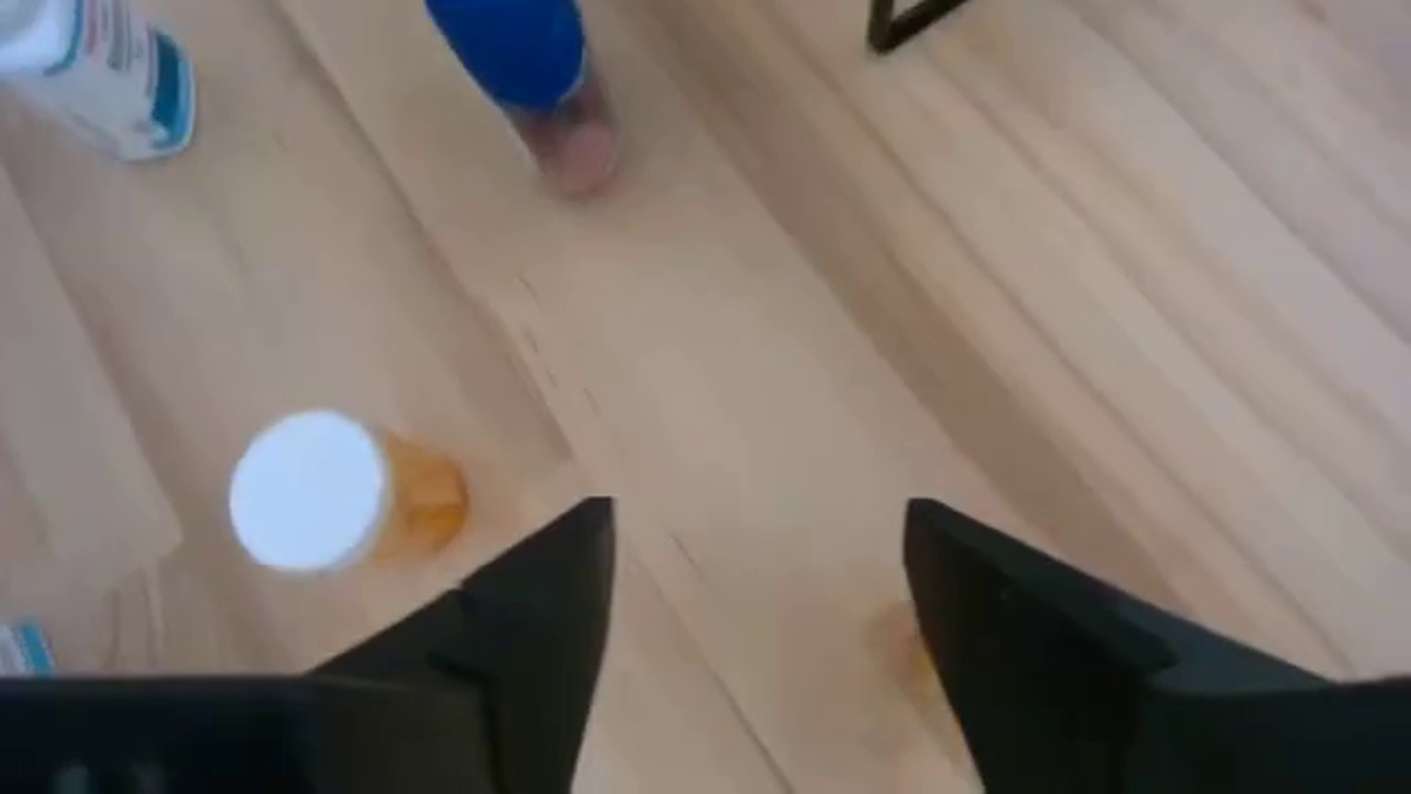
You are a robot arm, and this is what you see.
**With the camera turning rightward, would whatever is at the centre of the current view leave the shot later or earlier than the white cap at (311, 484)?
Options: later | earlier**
later

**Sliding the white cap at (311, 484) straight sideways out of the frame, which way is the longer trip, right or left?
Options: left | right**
right

